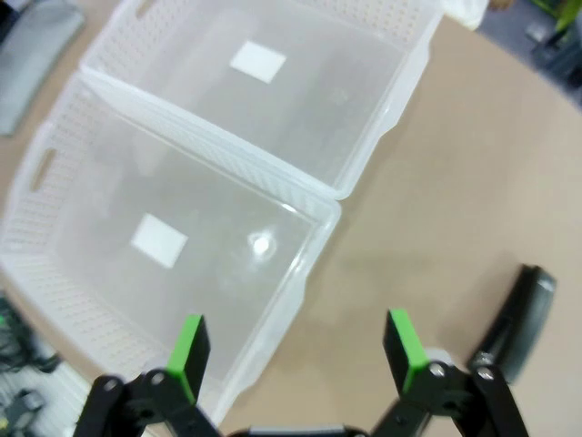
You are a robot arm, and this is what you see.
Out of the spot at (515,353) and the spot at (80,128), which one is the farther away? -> the spot at (80,128)
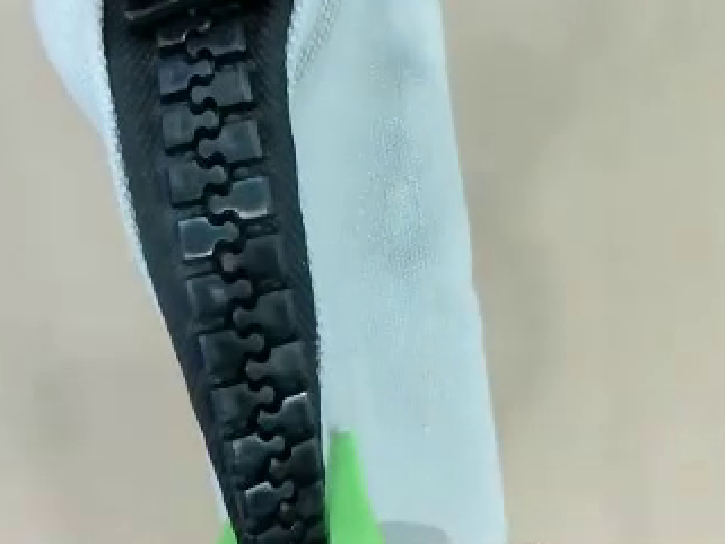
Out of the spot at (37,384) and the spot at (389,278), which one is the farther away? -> the spot at (37,384)
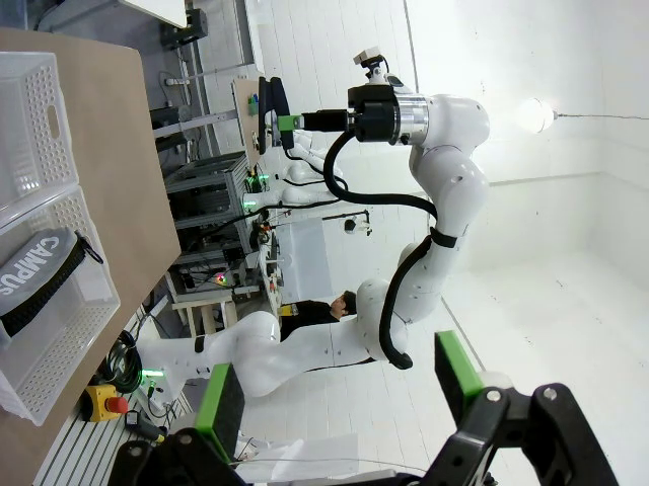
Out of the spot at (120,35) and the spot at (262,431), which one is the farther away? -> the spot at (262,431)
